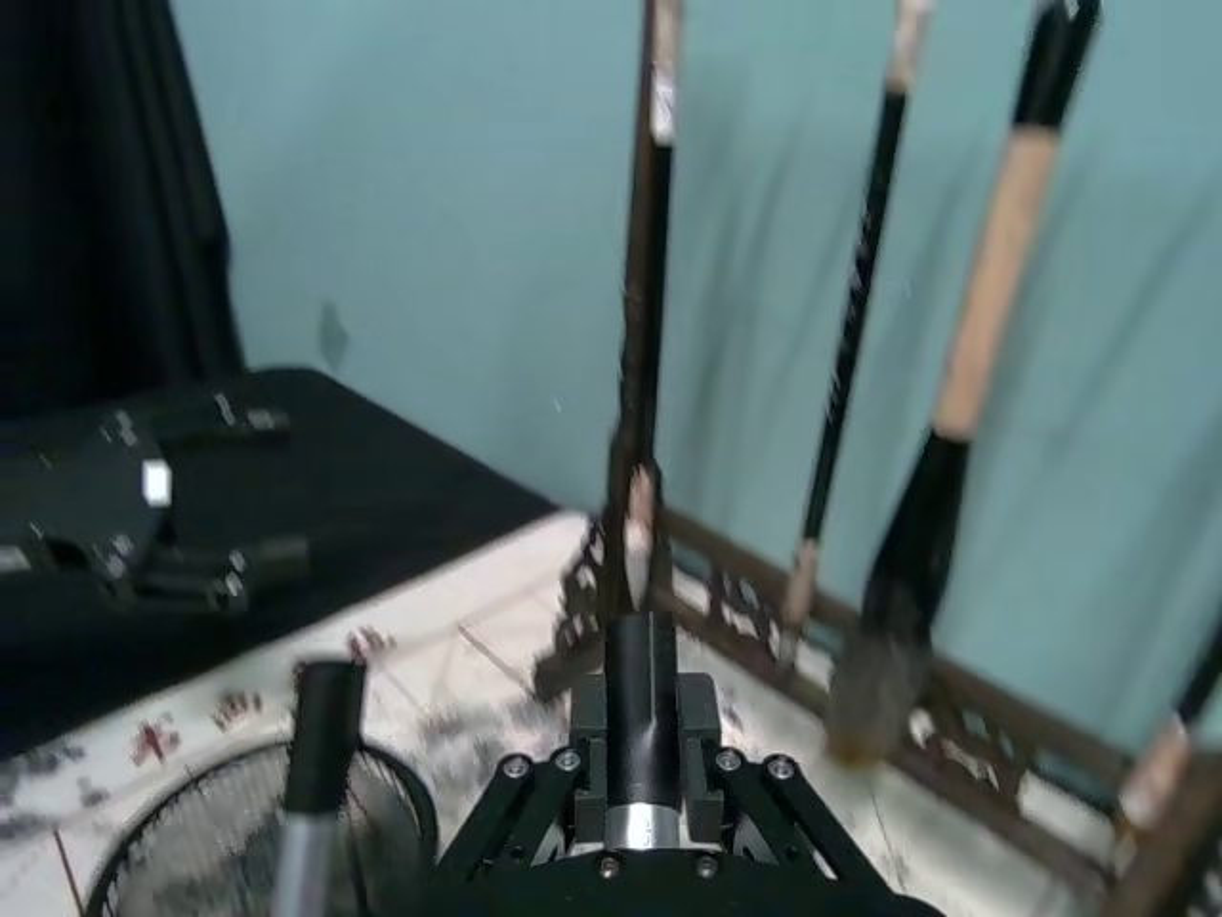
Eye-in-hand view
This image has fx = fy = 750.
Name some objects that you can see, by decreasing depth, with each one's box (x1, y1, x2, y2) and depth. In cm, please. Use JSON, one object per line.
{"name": "black cloth", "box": [0, 0, 242, 420], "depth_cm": 82.1}
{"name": "black cloth", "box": [0, 371, 554, 758], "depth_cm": 55.5}
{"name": "calligraphy brush", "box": [600, 0, 682, 623], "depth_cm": 33.5}
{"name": "dark wooden brush rack", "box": [535, 510, 1222, 917], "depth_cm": 26.6}
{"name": "round wire mesh strainer", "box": [84, 741, 437, 917], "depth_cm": 25.4}
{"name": "calligraphy brush", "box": [1115, 617, 1222, 846], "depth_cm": 21.3}

